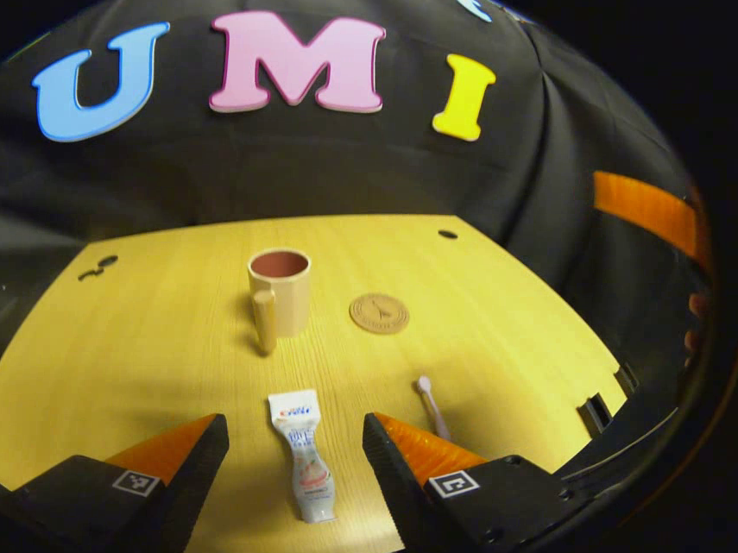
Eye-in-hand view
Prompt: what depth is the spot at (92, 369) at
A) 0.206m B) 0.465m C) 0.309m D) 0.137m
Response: A) 0.206m

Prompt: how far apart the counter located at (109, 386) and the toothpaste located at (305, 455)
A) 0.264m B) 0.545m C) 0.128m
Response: A) 0.264m

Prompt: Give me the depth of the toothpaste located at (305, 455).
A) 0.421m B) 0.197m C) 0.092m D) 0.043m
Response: B) 0.197m

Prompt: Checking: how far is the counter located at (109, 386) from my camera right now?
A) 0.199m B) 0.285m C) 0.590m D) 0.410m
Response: A) 0.199m

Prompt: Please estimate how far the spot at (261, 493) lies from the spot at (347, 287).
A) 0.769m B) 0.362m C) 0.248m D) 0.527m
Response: B) 0.362m

